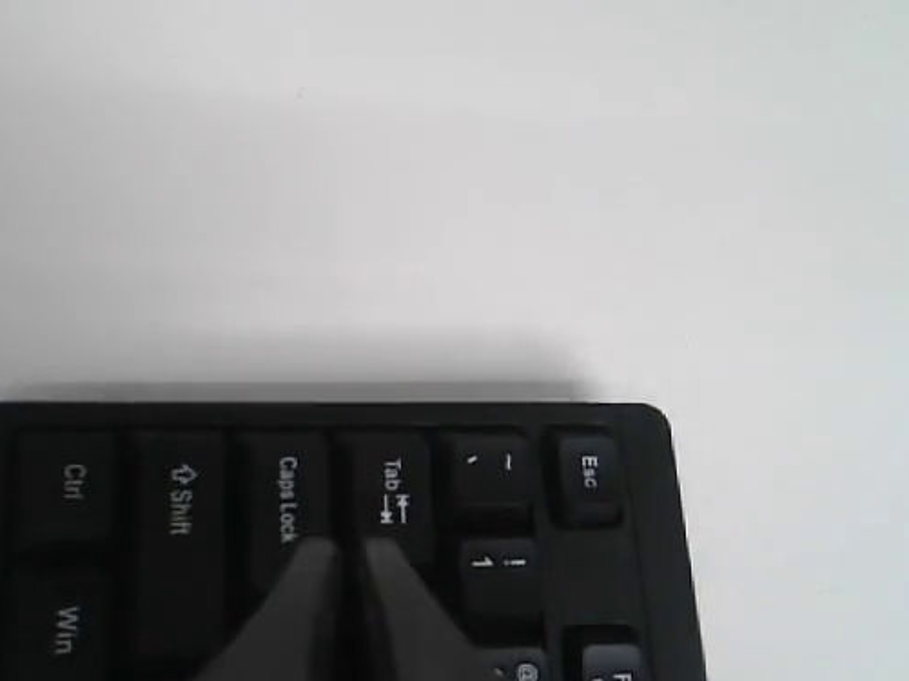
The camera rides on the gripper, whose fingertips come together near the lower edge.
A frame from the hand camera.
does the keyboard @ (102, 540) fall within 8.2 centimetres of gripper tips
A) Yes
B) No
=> A) Yes
